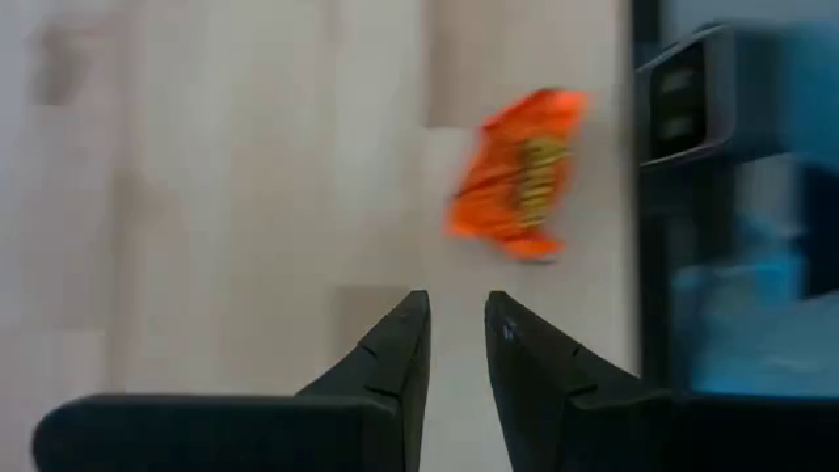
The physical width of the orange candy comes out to four centimetres.
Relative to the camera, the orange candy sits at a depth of seventeen centimetres.
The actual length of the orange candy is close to six centimetres.
